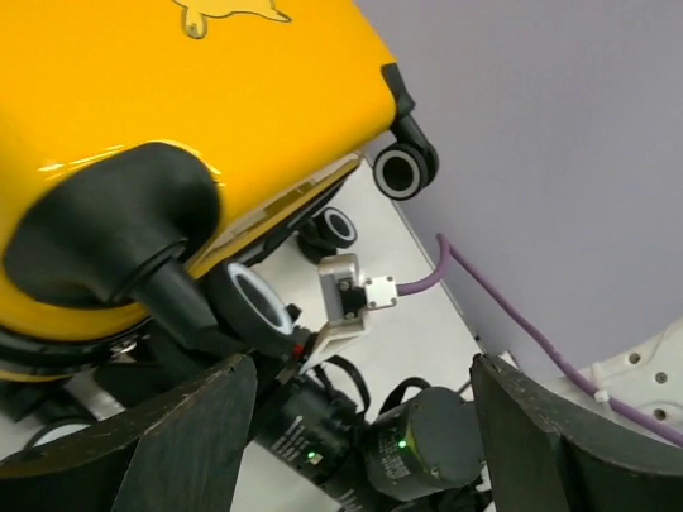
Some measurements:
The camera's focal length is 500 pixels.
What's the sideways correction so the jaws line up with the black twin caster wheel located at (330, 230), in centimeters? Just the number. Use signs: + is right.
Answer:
-5.4
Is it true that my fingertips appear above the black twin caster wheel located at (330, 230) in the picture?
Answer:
no
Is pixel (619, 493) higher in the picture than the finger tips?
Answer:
no
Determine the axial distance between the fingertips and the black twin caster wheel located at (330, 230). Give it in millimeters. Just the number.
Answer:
354
